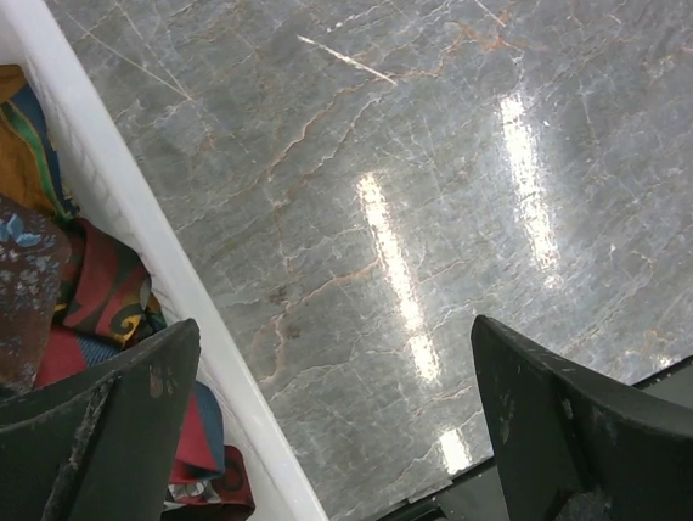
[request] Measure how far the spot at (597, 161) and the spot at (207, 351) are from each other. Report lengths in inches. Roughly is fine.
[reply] Around 13 in, point to point.
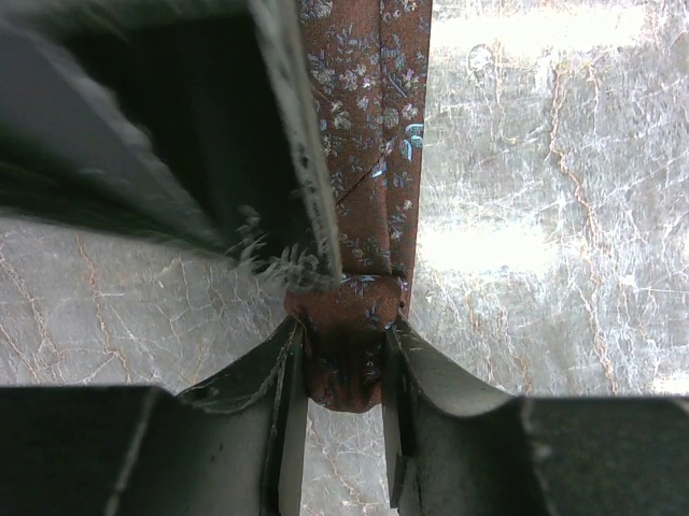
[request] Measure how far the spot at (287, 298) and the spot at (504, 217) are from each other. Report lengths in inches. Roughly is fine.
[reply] Around 3 in, point to point.
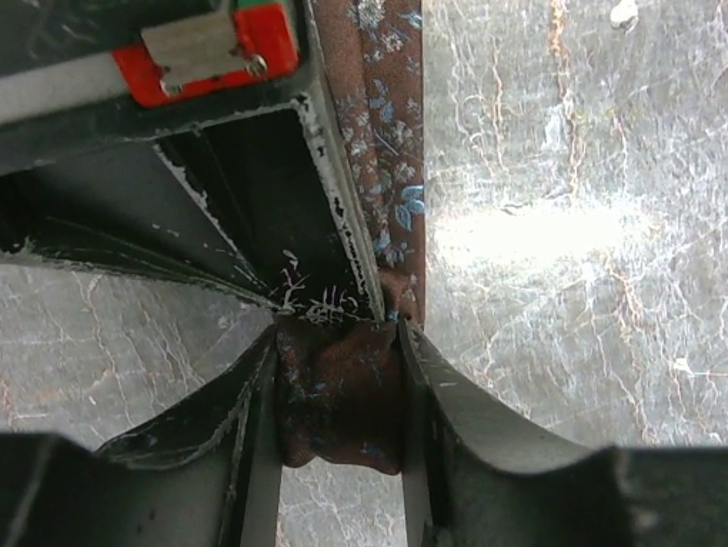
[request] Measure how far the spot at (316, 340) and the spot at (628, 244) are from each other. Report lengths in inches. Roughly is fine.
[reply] Around 3 in, point to point.
